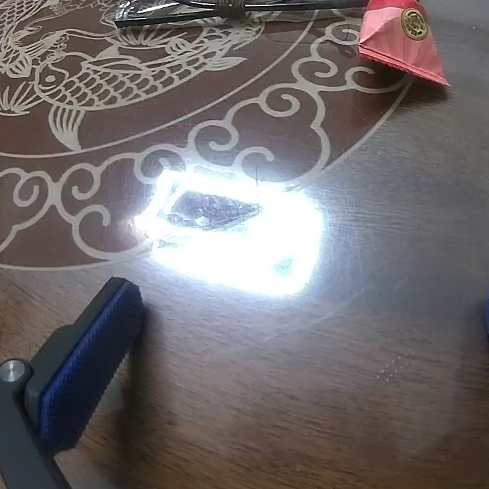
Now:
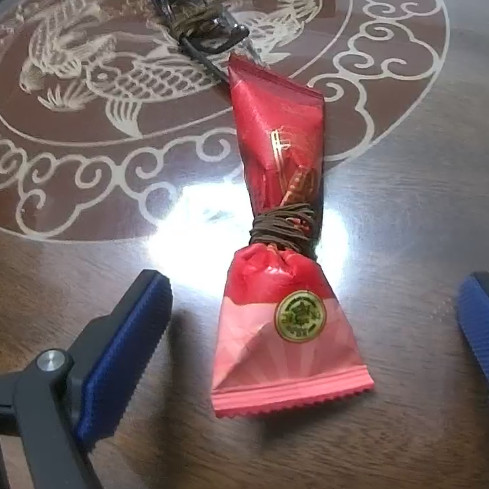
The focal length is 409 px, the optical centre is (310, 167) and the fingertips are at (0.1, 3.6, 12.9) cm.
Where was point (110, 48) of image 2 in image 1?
[61, 47]
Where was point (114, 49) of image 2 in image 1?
[65, 48]
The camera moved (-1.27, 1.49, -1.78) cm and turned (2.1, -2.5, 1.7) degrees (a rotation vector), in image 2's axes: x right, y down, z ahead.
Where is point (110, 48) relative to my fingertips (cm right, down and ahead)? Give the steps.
Same point in image 1: (61, 47)
Lens distortion: too large to triangulate
Depth ≈ 21.8 cm
Right of the camera ≈ -12.1 cm
Down from the camera ≈ -7.1 cm
Offset = (right, down, depth) − fingertips = (-12.1, -7.1, 21.8) − (0.1, 3.6, 12.9) = (-12.2, -10.7, 8.9) cm
Between the fingers? no
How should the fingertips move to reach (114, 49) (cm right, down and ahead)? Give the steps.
Same point in image 1: (65, 48)
Lens distortion: too large to triangulate
Depth ≈ 21.8 cm
Right of the camera ≈ -11.8 cm
Down from the camera ≈ -7.1 cm
Offset = (right, down, depth) − fingertips = (-11.8, -7.1, 21.8) − (0.1, 3.6, 12.9) = (-11.9, -10.7, 8.9) cm
Between the fingers? no
